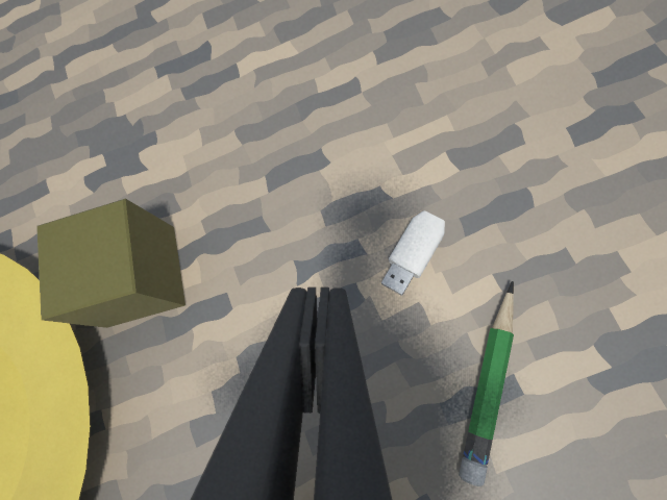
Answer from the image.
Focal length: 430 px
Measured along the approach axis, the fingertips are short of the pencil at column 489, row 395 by 2.5 in.
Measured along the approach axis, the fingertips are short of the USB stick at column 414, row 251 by 4.3 in.
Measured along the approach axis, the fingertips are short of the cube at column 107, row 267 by 3.4 in.
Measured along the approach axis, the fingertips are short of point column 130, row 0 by 10.2 in.
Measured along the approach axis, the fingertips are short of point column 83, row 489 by 2.2 in.
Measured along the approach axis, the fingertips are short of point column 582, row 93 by 6.5 in.
